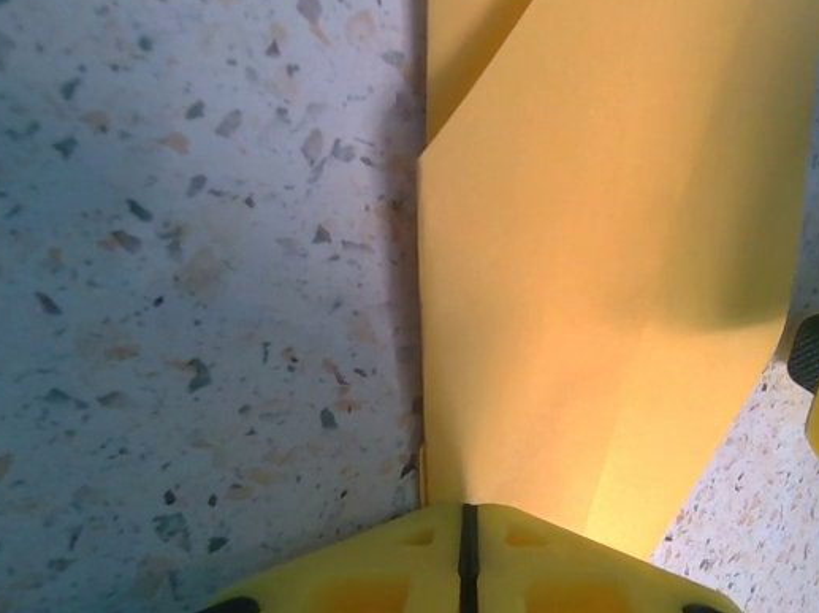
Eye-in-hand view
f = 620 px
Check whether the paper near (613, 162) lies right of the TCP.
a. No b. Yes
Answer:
b
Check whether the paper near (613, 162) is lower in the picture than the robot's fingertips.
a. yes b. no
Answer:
b
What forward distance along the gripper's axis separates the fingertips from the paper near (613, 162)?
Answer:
25 mm.
